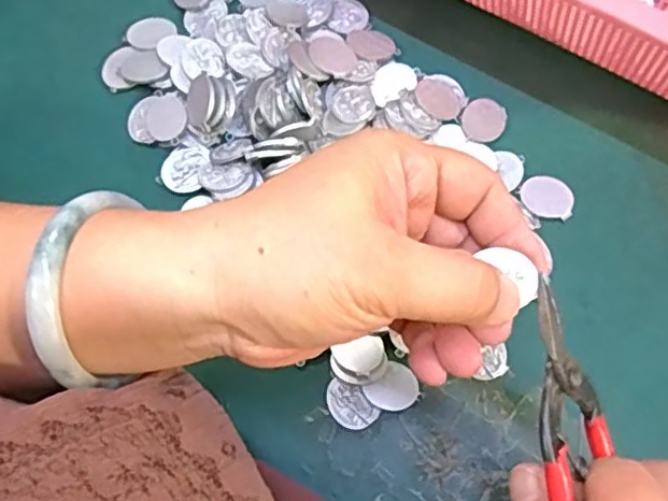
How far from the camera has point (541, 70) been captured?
1.131 ft

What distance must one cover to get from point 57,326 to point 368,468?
0.14 metres

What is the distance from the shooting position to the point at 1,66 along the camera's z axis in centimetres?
37.3

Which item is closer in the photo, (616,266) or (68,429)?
(68,429)

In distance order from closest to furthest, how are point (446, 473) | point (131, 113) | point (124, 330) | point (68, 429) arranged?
1. point (68, 429)
2. point (124, 330)
3. point (446, 473)
4. point (131, 113)

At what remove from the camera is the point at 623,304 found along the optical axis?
0.30 metres

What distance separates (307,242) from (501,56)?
8.27 inches

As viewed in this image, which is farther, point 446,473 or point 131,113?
point 131,113

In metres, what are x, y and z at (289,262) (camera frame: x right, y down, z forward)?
(-0.012, 0.004, 0.191)

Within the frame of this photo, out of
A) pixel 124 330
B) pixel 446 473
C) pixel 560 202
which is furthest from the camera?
pixel 560 202

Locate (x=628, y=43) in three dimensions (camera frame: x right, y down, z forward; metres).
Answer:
(0.138, -0.097, 0.309)

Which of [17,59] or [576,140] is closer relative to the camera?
[576,140]

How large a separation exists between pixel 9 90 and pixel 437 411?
0.895ft

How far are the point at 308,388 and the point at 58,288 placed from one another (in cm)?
12.6

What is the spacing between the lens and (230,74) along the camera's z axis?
0.34 m

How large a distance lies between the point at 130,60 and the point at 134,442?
0.750 feet

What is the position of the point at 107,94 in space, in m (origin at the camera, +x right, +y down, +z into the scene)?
(-0.116, -0.081, 0.361)

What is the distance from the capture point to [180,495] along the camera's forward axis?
18.9cm

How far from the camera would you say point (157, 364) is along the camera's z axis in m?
0.23

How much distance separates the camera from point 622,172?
1.059 ft

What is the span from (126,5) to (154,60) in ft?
0.15

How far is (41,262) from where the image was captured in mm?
210

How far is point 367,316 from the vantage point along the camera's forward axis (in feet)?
0.64
